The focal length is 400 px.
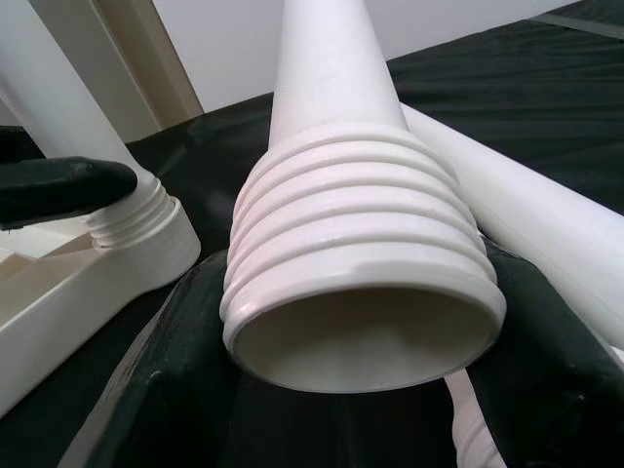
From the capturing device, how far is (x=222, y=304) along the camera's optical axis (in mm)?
64

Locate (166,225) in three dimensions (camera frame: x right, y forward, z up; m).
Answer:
(-0.092, 0.248, 0.002)

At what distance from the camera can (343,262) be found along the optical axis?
52 millimetres

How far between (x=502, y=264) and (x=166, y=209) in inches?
8.79

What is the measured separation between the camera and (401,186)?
62mm

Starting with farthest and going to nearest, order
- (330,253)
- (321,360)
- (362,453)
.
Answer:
(362,453)
(321,360)
(330,253)

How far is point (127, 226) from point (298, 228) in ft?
0.678

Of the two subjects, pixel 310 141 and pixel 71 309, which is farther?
pixel 71 309

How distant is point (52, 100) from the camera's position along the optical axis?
201 millimetres

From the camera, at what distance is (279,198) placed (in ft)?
0.205

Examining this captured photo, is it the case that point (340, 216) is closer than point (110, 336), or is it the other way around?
point (340, 216)

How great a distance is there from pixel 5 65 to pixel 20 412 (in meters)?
0.179

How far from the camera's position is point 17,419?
208 millimetres

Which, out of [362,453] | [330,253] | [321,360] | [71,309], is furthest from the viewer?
[71,309]

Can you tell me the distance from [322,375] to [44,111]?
0.205 metres

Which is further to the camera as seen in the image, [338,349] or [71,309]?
[71,309]

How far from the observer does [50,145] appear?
0.680 feet

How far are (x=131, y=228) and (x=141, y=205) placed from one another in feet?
0.051

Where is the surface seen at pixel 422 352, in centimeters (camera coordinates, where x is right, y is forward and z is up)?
(2.1, 7.4, -2.3)

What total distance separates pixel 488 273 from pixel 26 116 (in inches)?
9.09

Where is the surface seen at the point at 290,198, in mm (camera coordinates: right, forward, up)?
(-4, 62, 5)

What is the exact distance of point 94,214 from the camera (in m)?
0.226

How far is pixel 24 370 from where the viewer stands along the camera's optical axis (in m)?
0.215
